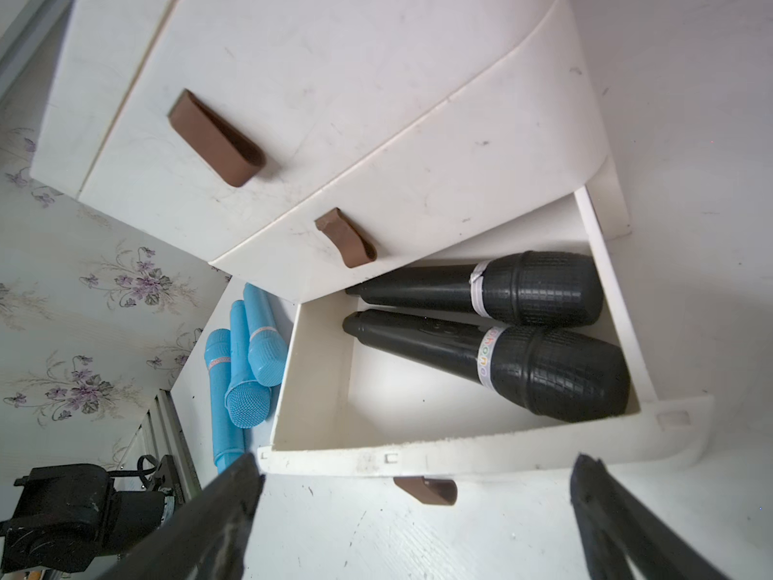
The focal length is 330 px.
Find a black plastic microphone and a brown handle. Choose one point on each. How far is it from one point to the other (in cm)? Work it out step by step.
Black plastic microphone: at (556, 371), depth ≈ 16.3 cm
Brown handle: at (356, 250), depth ≈ 18.4 cm
Offset in the image plane ≈ 11.9 cm
Depth offset = 18.4 - 16.3 = 2.1 cm
Distance = sqrt(offset in the image plane^2 + depth offset^2) = sqrt(11.9^2 + 2.1^2) = 12.1 cm
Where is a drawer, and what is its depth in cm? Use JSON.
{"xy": [373, 413], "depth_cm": 27.8}
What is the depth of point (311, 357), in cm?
28.9
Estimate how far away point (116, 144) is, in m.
0.153
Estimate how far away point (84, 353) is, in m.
0.583
